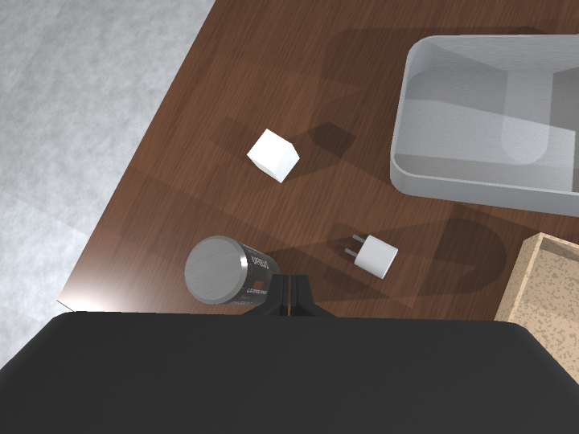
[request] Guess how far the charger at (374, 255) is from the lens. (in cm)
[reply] 38.4cm
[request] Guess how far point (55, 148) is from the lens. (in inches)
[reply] 60.2in
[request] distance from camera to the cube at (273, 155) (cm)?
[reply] 43.0cm
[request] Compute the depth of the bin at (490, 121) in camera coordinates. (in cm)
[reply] 41.0cm
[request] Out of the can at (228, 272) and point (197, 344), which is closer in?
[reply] point (197, 344)
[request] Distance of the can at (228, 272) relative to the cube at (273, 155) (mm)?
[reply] 174mm
